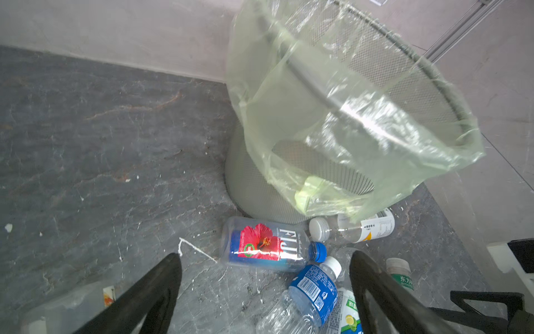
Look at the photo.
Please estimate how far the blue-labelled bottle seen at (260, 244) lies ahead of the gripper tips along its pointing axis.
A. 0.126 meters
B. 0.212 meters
A.
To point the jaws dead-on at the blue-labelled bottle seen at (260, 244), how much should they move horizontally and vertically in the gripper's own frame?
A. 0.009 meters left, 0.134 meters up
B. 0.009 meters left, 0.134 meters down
B.
